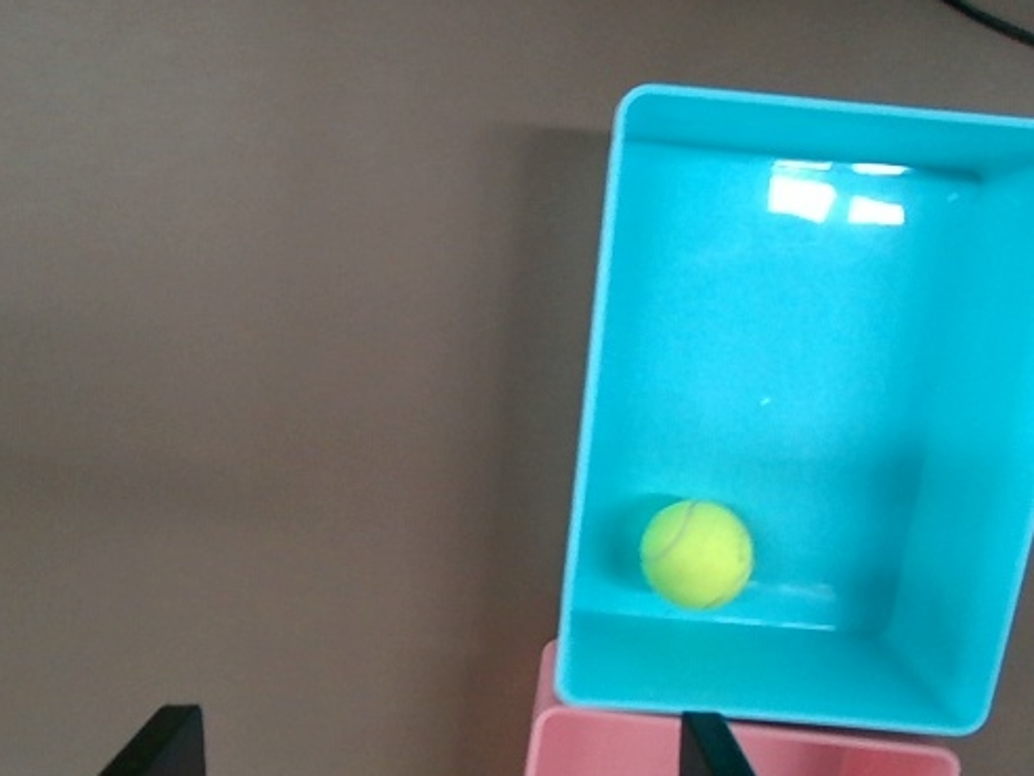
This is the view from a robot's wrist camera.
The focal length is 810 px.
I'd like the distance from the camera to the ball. Along the camera's viewing axis, the ball is 47.3 cm out.
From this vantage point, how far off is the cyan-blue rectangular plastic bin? The z-distance from the camera to the cyan-blue rectangular plastic bin is 49.5 cm.
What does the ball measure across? The real width of the ball is roughly 6.5 cm.
